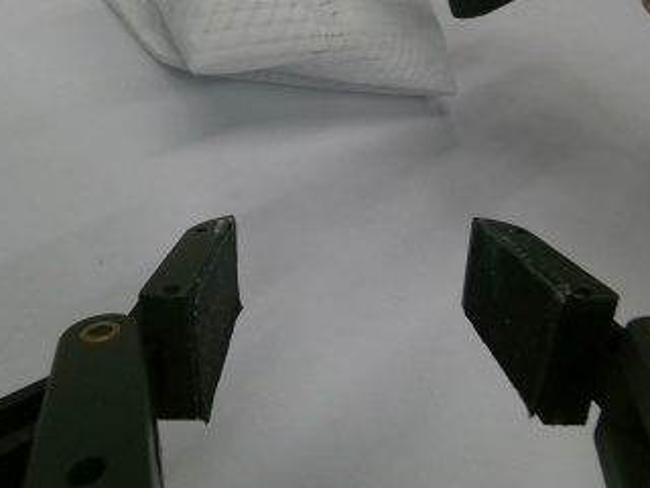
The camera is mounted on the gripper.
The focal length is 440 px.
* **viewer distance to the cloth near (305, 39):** 175 mm
